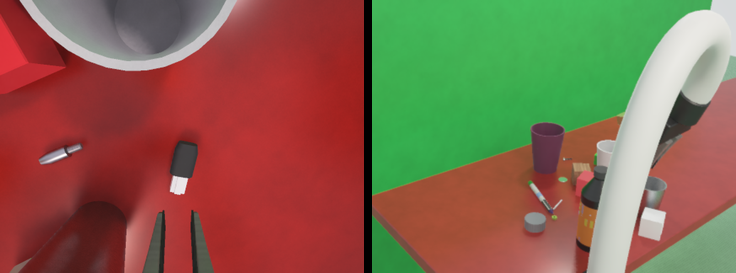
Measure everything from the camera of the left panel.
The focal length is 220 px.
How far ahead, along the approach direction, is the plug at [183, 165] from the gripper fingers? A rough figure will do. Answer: 6cm
